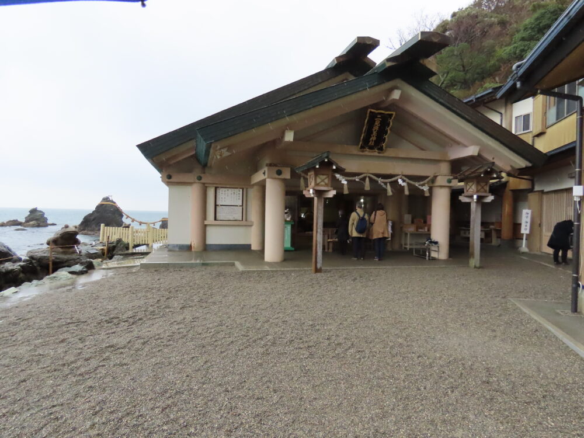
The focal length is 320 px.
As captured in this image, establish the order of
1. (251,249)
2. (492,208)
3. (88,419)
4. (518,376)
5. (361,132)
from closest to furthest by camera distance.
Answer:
(88,419), (518,376), (361,132), (251,249), (492,208)

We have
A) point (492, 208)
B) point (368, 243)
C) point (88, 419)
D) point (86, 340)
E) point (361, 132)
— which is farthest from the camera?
point (492, 208)

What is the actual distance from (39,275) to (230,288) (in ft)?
33.0

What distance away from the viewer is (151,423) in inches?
89.8

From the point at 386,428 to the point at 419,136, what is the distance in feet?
28.9

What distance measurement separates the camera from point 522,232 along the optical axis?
12531 mm

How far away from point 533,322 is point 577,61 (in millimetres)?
3778

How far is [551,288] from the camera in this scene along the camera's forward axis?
243 inches

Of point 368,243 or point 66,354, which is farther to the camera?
point 368,243

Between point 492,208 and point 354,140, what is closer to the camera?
point 354,140

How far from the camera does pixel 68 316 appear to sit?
454cm

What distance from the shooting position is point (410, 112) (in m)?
8.80

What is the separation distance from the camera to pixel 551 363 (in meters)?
3.20

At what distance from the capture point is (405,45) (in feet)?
24.2

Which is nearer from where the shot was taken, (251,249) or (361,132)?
(361,132)

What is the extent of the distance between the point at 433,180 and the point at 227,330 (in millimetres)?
7847

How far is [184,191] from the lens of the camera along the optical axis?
1025 centimetres

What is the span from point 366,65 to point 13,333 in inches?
400

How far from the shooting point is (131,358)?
3248mm

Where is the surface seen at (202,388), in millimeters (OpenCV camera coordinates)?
(-749, 1418, 2699)

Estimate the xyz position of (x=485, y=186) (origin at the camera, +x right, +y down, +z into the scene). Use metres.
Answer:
(4.88, -0.83, 8.14)

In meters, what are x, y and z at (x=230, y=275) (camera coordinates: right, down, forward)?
(-1.34, 1.23, 7.02)

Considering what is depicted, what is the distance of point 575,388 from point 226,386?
299 cm
